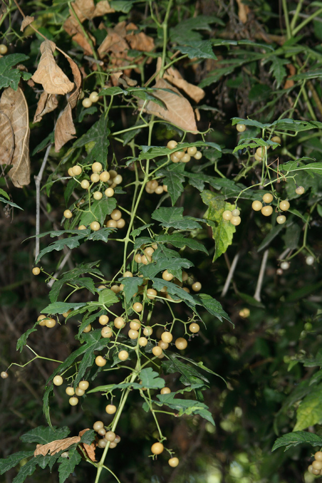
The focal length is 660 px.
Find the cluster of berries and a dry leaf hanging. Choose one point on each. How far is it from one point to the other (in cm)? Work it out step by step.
Cluster of berries: pixel (183, 153), depth ~ 44.4 cm
Dry leaf hanging: pixel (66, 115), depth ~ 45.2 cm
Offset in the image plane ~ 8.5 cm
Depth offset = 45.2 - 44.4 = 0.8 cm
Total distance = sqrt(offset in the image plane**2 + depth offset**2) = sqrt(8.5**2 + 0.8**2) = 8.5 cm
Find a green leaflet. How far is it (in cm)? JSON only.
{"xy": [219, 223], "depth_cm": 43.6}
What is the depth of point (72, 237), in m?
0.40
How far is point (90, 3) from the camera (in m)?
0.49
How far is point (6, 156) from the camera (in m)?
0.46
